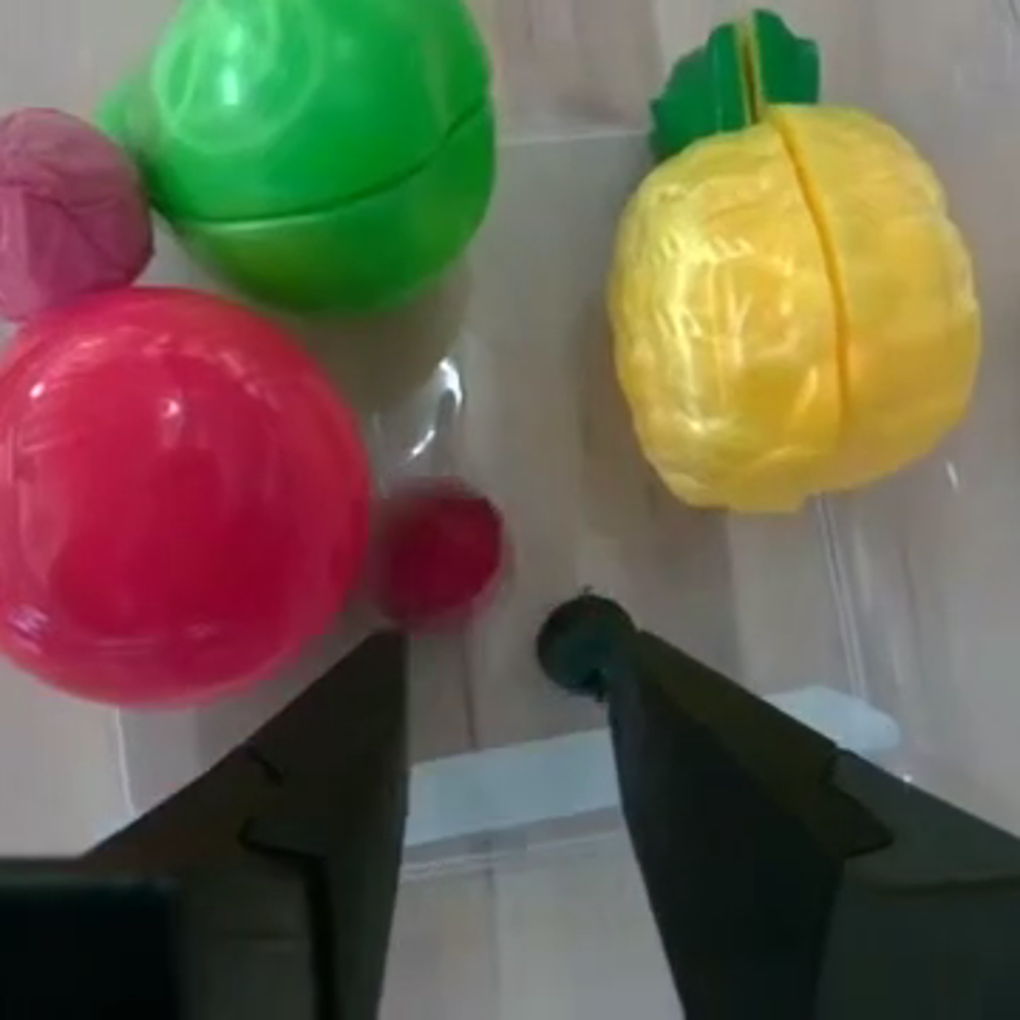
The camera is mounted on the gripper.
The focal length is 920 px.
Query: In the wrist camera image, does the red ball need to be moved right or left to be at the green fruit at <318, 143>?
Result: right
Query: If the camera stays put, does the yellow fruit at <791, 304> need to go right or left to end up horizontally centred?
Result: left
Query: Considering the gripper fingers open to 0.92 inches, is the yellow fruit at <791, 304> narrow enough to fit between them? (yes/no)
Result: no
